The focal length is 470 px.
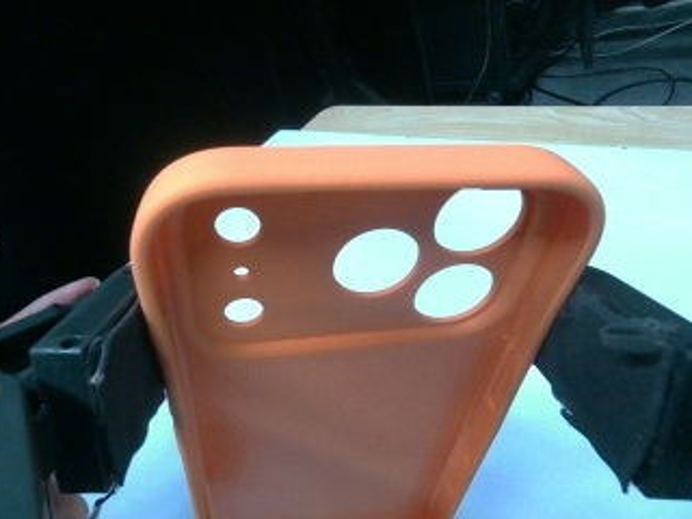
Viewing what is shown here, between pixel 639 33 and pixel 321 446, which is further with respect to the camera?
pixel 639 33

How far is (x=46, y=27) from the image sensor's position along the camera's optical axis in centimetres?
84.6

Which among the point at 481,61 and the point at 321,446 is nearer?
the point at 321,446

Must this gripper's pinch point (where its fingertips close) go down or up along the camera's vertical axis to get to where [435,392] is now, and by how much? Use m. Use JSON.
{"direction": "down", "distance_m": 0.021}

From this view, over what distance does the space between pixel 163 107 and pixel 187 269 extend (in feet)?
3.878

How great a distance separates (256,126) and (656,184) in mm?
1206

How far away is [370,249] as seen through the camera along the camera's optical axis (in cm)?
39.0

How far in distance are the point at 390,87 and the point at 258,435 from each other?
5.215ft

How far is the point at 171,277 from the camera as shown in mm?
72

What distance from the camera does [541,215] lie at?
3.08 inches

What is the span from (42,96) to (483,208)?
2.884 ft

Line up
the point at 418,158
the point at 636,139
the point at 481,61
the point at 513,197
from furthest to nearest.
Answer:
the point at 481,61
the point at 636,139
the point at 513,197
the point at 418,158

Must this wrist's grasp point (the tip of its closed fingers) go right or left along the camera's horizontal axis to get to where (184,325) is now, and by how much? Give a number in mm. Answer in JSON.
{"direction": "left", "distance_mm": 27}

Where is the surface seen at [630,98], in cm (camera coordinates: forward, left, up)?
(151.1, -86.8, 49.5)

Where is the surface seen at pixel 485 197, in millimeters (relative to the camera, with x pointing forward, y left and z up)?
(394, -112, 50)

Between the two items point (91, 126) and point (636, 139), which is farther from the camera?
point (91, 126)

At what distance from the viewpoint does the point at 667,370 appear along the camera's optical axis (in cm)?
6.7

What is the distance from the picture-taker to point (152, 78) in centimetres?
107.8

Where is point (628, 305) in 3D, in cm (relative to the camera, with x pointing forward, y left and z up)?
(7.7, -4.4, -0.7)

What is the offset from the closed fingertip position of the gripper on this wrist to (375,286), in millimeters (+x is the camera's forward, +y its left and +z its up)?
(244, -22, -14)

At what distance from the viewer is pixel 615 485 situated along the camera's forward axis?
22.2 centimetres

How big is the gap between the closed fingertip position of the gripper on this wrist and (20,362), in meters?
0.131

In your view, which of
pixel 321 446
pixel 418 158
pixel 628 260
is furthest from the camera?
pixel 628 260

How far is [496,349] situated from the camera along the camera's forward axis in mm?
94

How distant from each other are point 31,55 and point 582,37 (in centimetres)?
151.9

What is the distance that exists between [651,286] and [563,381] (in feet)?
0.809

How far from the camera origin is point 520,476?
0.236 metres
